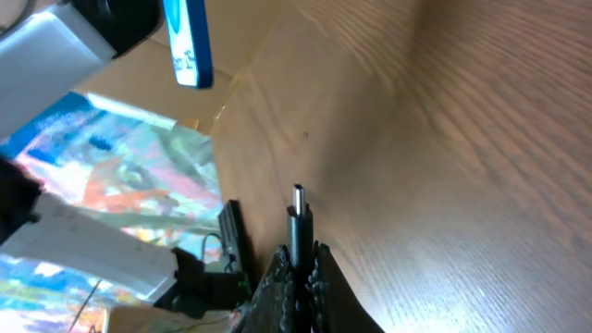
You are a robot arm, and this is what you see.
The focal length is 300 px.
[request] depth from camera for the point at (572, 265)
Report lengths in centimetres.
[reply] about 22.6cm
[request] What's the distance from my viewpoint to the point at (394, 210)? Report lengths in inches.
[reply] about 14.1in
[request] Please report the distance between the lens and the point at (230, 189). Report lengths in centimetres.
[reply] about 72.7cm
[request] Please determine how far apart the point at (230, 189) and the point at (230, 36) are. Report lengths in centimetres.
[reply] about 41.9cm
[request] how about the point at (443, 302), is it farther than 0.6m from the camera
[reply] no
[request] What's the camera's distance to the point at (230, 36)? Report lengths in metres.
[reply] about 0.815m
